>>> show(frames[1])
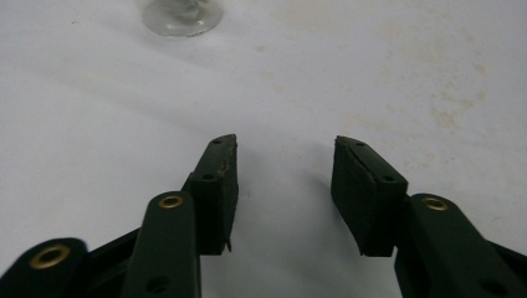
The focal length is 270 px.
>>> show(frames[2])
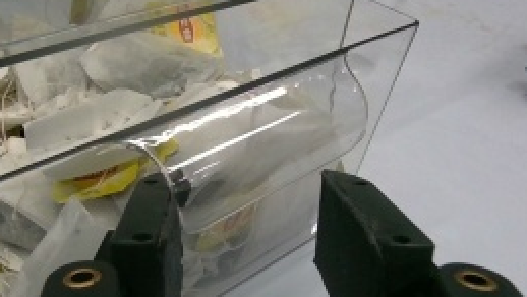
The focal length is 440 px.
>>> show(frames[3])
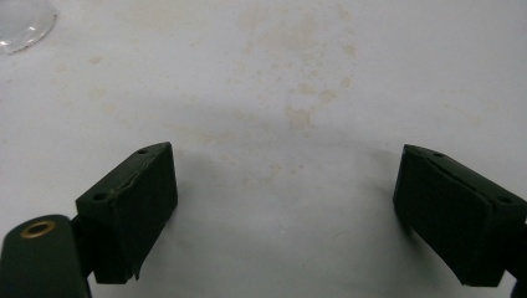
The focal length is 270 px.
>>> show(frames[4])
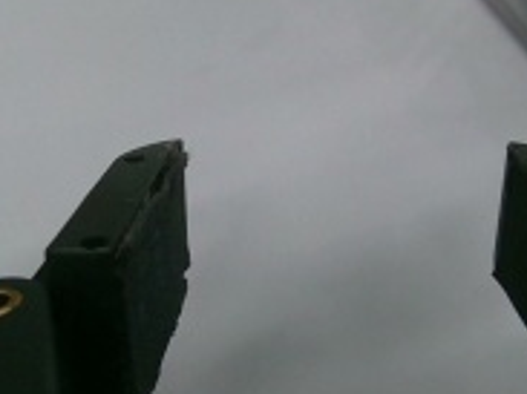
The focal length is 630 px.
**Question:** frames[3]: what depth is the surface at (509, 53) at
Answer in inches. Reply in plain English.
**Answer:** I'd say 5.4 inches.

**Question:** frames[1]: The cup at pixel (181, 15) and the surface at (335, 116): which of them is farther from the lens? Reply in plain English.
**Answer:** Probably the cup at pixel (181, 15).

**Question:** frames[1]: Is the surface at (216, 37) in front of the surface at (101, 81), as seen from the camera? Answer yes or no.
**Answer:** no

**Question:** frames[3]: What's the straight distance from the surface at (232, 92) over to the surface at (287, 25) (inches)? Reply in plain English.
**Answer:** approx 2.1 inches

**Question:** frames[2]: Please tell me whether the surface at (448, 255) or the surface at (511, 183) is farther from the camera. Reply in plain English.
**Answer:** Probably the surface at (511, 183).

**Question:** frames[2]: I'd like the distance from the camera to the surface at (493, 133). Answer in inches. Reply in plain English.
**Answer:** Around 11.8 inches.

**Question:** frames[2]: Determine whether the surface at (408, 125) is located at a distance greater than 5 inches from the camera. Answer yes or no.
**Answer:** yes

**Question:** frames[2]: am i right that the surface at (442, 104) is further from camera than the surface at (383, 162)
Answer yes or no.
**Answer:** yes

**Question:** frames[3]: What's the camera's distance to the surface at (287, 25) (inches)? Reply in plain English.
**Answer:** I'd say 5.7 inches.

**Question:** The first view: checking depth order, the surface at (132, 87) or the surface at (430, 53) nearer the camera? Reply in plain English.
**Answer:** The surface at (132, 87) is the nearer one.

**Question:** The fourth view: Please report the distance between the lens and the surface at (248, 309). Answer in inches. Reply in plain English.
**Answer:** Its depth is about 5.2 inches.

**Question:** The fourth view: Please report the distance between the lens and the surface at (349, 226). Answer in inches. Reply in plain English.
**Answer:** I'd say 5.5 inches.

